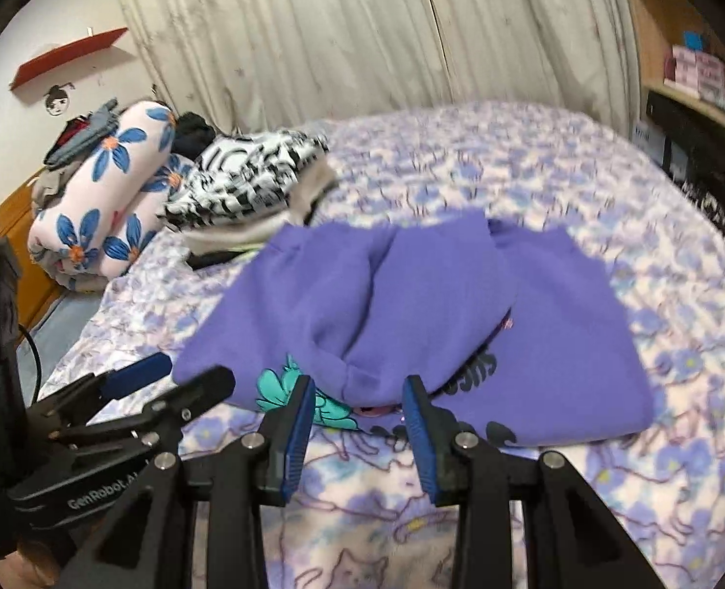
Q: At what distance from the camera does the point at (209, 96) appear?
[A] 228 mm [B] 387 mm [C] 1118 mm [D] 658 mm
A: C
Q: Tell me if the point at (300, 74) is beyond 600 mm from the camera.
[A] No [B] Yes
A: B
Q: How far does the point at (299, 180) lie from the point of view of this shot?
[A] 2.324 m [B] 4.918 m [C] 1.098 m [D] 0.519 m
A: D
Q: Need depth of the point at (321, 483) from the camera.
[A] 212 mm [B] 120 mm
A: A
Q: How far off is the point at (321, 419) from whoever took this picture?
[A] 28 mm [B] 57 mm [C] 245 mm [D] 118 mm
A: C
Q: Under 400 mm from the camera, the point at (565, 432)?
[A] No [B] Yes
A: B
